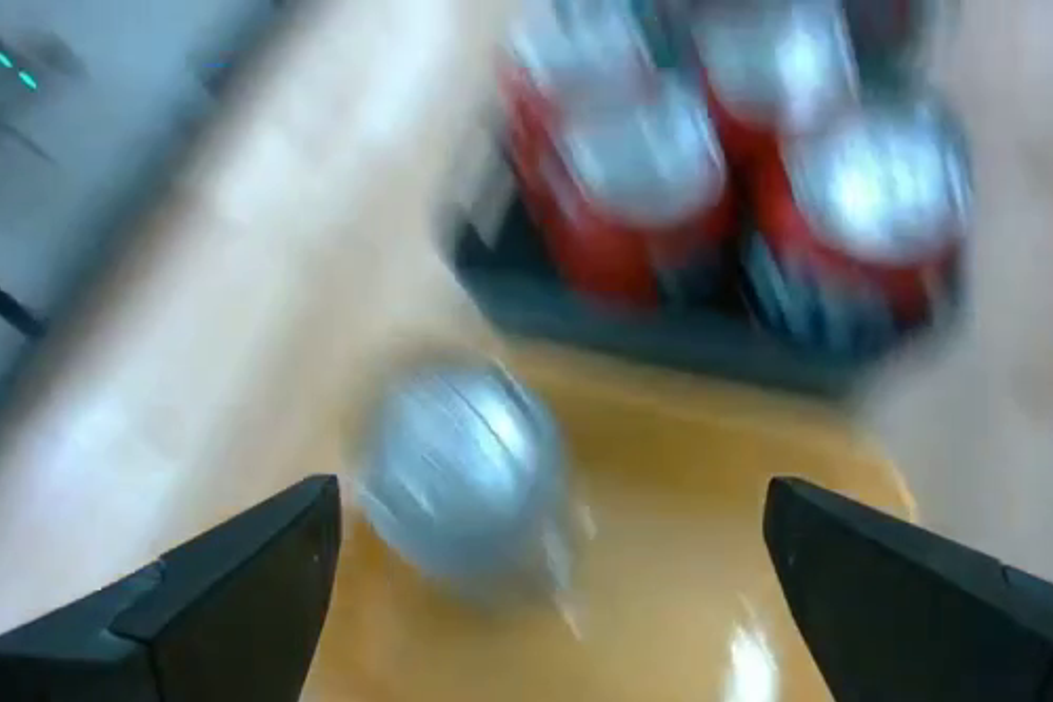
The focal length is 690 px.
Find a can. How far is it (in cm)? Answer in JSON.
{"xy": [860, 201], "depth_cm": 22.2}
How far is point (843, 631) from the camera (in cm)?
8.7
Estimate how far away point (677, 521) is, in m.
0.30
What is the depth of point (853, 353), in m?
0.25
